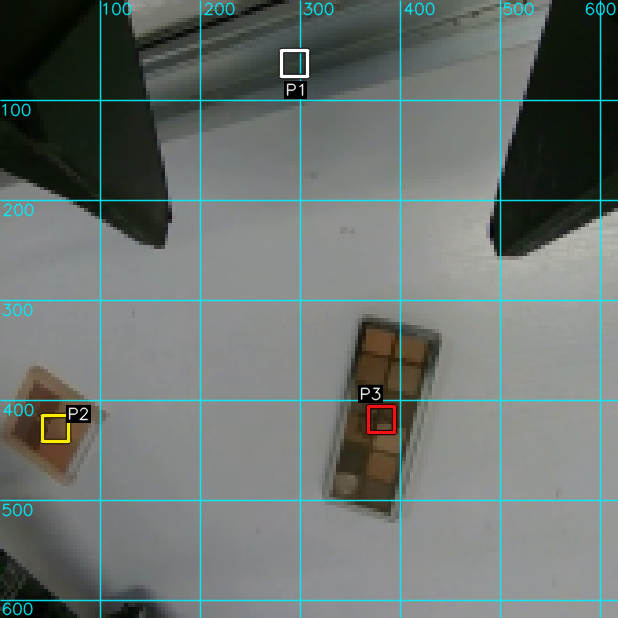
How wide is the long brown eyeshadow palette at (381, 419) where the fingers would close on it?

0.052 m

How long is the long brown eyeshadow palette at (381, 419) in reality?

0.131 m

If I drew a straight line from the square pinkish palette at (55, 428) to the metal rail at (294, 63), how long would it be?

0.315 m

